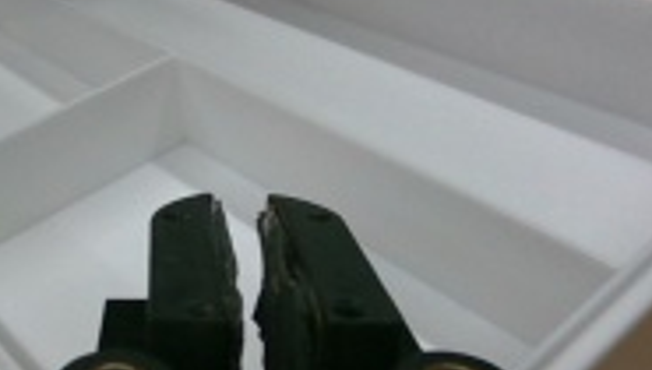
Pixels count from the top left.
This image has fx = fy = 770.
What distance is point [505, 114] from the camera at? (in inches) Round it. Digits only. 8
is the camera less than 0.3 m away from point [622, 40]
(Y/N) Y.
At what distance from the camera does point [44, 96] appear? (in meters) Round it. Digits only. 0.21
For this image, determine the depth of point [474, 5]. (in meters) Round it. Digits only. 0.21
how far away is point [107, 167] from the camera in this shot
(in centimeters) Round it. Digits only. 18
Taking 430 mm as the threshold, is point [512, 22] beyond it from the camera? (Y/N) N.
